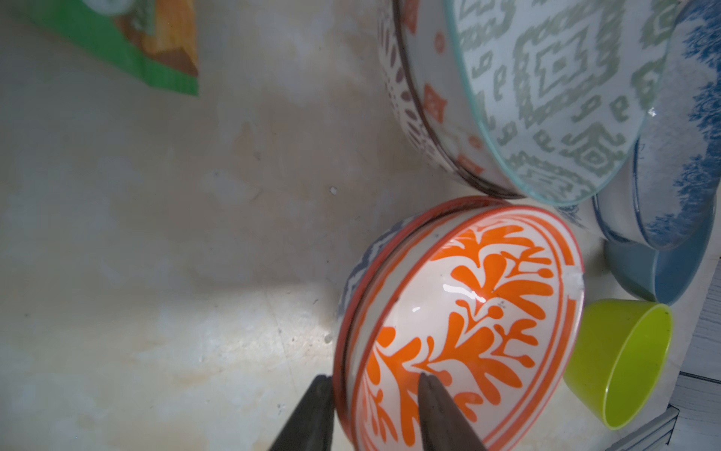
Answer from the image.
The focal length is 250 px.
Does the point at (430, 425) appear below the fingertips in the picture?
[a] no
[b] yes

[b]

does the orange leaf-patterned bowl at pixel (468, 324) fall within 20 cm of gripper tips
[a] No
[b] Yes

[b]

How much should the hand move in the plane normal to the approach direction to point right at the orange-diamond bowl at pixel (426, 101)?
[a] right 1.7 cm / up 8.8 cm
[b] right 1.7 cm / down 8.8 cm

[a]

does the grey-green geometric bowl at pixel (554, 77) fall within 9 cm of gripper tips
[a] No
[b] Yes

[a]

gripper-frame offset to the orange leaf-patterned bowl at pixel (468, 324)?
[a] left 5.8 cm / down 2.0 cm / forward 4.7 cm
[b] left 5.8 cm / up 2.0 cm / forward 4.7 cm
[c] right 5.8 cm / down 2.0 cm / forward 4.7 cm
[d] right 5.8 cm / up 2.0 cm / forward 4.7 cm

[c]

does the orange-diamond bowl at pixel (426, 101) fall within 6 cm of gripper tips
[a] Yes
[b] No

[b]

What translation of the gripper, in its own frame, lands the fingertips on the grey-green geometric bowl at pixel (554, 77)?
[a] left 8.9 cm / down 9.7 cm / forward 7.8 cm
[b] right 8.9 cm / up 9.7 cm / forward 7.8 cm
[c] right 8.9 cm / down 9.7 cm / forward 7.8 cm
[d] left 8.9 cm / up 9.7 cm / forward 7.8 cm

[b]

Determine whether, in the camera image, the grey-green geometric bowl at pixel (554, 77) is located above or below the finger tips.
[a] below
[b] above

[b]

